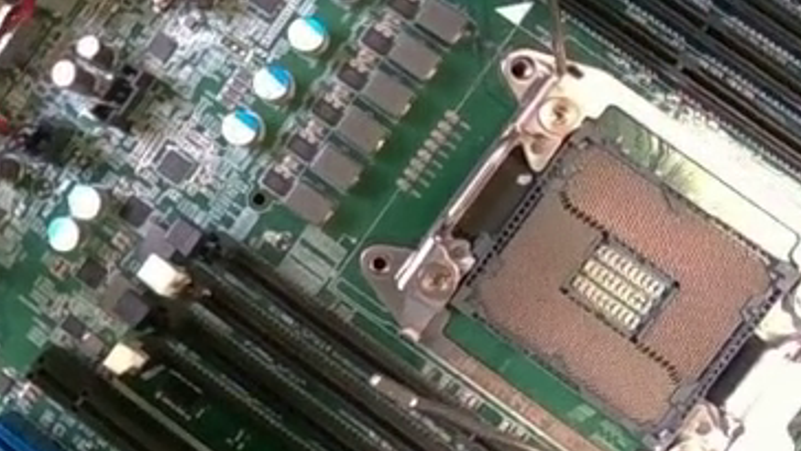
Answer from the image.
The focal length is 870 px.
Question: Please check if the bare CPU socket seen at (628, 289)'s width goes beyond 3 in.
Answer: no

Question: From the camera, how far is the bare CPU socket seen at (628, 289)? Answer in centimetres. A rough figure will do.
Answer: 20 cm

